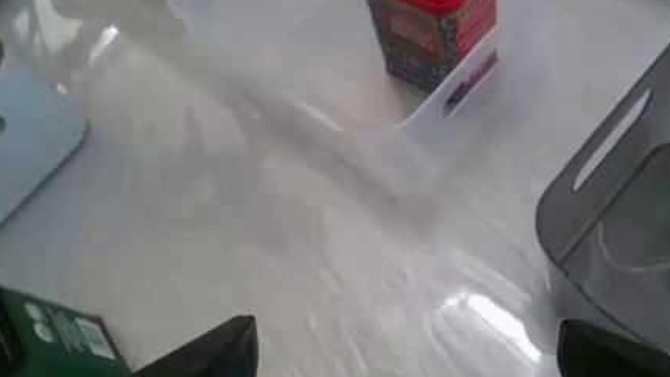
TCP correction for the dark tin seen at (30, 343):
Left by 176 mm, down by 74 mm.
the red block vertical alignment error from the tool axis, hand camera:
Up by 75 mm.
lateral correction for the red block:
Right by 23 mm.
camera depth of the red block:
263 mm.
